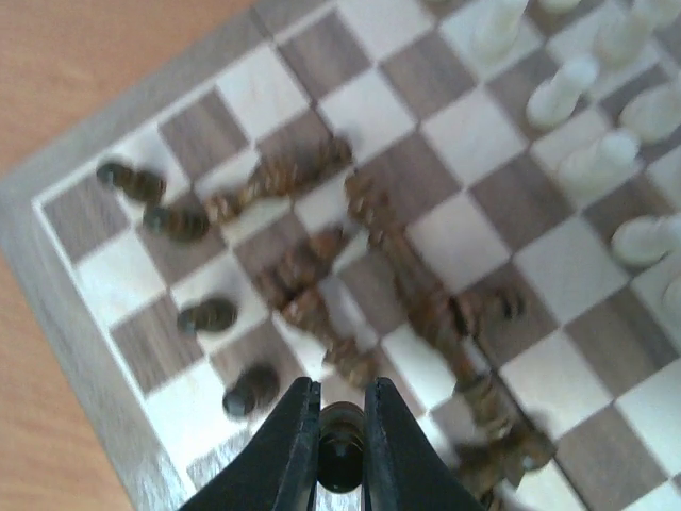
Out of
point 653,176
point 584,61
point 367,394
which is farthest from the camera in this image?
point 653,176

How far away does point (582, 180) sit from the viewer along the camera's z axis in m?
0.148

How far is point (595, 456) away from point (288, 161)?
150 millimetres

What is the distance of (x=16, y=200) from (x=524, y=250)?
0.680 ft

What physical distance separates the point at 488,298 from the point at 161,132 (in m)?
0.144

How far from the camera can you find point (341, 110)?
165mm

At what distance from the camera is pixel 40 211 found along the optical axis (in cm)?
17.3

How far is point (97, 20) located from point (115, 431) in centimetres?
19.6

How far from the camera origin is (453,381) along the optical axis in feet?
0.496

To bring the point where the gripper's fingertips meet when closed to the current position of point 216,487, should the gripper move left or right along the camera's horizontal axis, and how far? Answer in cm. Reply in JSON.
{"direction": "left", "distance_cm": 1.7}

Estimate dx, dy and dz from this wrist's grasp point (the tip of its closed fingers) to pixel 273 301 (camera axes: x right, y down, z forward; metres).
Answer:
(-0.024, -0.016, 0.049)

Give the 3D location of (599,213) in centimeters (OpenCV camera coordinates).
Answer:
(9.6, -1.5, 15.3)

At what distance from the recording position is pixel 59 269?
0.556 feet

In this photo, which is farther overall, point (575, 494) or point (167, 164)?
point (167, 164)

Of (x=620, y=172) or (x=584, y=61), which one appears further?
(x=620, y=172)

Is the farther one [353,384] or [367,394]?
[353,384]

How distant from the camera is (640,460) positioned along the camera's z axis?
0.469ft

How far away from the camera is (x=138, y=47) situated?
0.204 meters

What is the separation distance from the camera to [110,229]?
16.9 cm

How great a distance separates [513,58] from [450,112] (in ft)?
0.108

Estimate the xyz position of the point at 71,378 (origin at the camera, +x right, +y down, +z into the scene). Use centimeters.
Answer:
(-10.7, 5.0, 16.5)

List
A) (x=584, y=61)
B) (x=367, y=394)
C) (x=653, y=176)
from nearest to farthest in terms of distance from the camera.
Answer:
(x=367, y=394)
(x=584, y=61)
(x=653, y=176)

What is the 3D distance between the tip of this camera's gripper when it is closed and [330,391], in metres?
0.062

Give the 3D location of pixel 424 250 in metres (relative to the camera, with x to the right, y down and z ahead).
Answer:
(0.032, -0.001, 0.157)

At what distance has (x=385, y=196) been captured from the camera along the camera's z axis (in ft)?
0.487

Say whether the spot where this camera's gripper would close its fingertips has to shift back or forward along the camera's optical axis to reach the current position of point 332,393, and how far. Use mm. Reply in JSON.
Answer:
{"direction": "forward", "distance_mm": 59}

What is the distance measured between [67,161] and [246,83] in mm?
83
